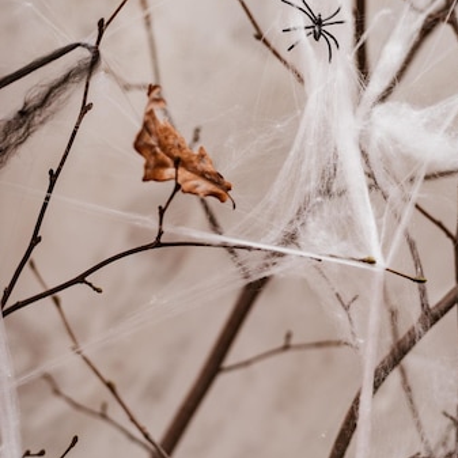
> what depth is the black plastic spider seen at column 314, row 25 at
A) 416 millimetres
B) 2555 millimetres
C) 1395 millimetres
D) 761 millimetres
D
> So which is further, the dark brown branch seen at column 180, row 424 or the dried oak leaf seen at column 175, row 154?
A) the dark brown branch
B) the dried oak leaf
A
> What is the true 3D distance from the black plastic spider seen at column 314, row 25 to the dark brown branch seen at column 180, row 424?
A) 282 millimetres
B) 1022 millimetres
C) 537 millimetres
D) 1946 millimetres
A
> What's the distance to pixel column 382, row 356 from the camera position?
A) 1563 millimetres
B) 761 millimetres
B
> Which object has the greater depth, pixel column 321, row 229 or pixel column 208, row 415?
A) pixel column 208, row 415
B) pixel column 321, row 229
A
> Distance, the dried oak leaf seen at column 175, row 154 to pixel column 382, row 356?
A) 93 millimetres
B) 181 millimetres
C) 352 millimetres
B
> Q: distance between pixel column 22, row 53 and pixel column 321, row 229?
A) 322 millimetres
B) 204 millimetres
B
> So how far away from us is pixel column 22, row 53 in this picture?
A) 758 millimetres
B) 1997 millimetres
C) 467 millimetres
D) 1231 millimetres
A
